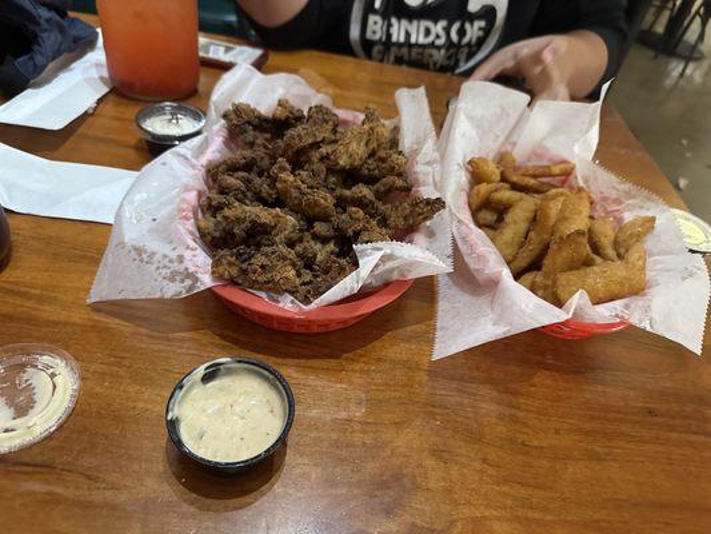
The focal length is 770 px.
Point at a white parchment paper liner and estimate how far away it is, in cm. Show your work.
Location: (179, 186)
Edge pixels: (115, 228), (438, 172)
Span in pixels = √((438 - 115)² + (228 - 172)²) = 328 px
Actual span ≈ 24.6 cm
Depth = focal length × actual span / span in pixels = 770 × 24.6 / 328 = 57.8 cm
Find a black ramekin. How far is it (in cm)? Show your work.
Location: (244, 462)
Edge pixels: (172, 441), (291, 391)
Span in pixels = √((291 - 172)² + (441 - 391)²) = 129 px
Actual span ≈ 7.5 cm
Depth = focal length × actual span / span in pixels = 770 × 7.5 / 129 = 44.8 cm
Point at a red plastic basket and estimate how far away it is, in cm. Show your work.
Location: (311, 318)
Edge pixels: (228, 307), (407, 289)
Span in pixels = √((407 - 228)² + (307 - 289)²) = 180 px
Actual span ≈ 12.5 cm
Depth = focal length × actual span / span in pixels = 770 × 12.5 / 180 = 53.5 cm
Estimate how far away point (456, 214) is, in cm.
60.8
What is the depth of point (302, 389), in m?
0.525
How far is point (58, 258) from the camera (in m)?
0.590
